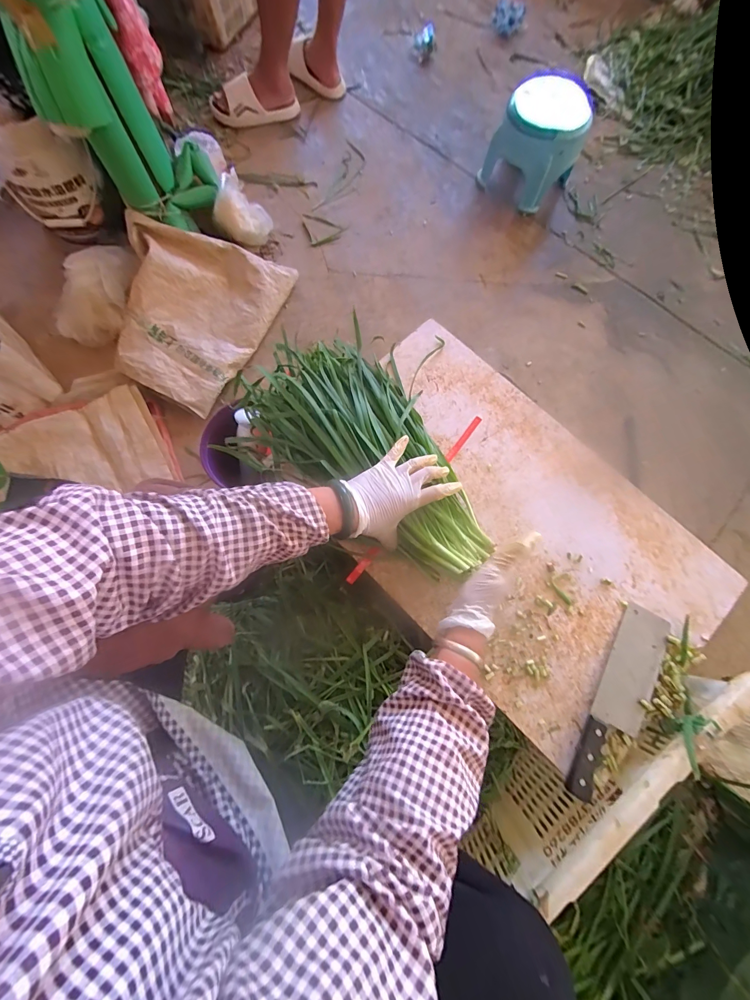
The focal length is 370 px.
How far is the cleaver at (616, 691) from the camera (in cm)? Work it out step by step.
Edges: (651, 611), (584, 802)
Real size ≈ 28.0 cm
Apparent size = √((651 − 584)² + (802 − 611)²) = 202 px
Distance from the camera = focal length × real size / apparent size = 370 × 28.0 / 202 = 51.3 cm
